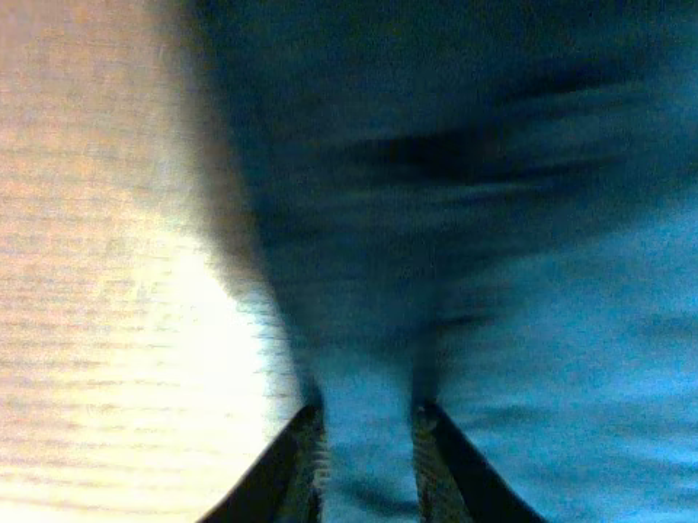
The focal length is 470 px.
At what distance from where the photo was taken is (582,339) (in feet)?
0.382

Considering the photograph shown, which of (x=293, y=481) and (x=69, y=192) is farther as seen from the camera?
(x=69, y=192)

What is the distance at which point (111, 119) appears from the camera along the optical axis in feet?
0.320

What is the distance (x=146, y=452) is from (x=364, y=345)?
69mm

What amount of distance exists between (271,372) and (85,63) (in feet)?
0.260

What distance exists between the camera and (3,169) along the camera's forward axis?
0.102m

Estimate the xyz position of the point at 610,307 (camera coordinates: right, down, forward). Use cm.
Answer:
(6.4, 1.1, 11.3)

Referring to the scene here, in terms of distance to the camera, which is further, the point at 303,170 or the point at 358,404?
the point at 358,404

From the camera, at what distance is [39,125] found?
3.87 inches

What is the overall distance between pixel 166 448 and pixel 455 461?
9.5 cm

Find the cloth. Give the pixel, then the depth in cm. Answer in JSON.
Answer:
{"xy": [370, 438], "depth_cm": 12.9}

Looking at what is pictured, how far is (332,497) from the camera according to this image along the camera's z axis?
13.7cm

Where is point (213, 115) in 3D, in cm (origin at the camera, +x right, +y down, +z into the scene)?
(-2.7, -3.0, 9.7)

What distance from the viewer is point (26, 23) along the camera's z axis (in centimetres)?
9.1

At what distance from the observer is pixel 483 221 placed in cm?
10.5

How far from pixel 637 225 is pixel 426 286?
5.0cm

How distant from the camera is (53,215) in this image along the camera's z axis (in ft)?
0.347

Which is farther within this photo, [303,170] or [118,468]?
[118,468]
